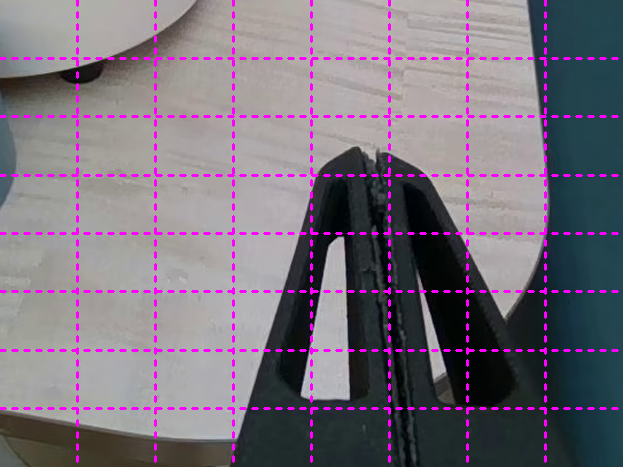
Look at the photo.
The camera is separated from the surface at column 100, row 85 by 34 centimetres.
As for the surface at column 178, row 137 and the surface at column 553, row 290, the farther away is the surface at column 553, row 290.
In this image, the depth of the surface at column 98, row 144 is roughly 32 centimetres.
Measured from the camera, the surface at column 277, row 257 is 29 centimetres away.
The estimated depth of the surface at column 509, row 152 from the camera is 34 centimetres.
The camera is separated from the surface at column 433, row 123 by 35 centimetres.
